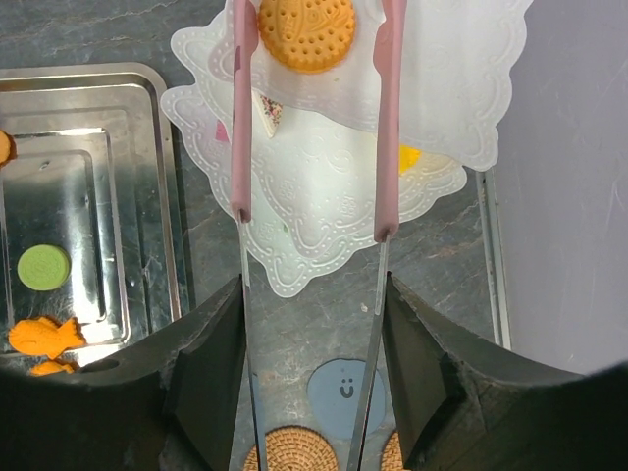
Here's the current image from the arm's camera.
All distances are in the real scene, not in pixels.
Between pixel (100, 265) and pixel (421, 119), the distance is 359 mm.
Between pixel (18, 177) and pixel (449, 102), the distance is 425 mm.
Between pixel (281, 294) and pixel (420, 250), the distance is 166 mm.
